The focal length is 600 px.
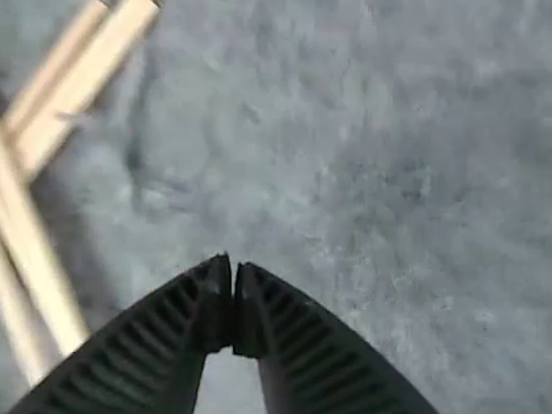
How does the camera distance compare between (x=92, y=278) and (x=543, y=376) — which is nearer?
(x=543, y=376)

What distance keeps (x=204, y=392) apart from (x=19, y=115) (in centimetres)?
10.1

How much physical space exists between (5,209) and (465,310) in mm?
136

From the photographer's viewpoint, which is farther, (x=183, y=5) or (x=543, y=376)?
(x=183, y=5)

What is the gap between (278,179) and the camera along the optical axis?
6.83 inches

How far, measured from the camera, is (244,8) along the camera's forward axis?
179 millimetres

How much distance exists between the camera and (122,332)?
0.106 m

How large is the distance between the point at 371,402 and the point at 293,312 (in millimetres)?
28

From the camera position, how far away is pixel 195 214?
0.579 ft

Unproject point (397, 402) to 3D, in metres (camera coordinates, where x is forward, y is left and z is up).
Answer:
(0.092, -0.019, -0.030)

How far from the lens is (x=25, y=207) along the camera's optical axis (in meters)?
0.179

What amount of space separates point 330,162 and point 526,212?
5.5 centimetres

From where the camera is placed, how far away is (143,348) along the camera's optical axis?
4.06 inches

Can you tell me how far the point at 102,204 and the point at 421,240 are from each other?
95 millimetres

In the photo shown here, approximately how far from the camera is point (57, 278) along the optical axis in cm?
17.6

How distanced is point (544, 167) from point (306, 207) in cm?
6.6

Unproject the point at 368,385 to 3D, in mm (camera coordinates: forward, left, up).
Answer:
(96, -15, -28)

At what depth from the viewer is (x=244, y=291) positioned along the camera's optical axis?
123 mm

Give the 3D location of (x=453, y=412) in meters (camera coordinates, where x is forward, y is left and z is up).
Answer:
(0.162, -0.047, -0.055)

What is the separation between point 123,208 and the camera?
18.0cm
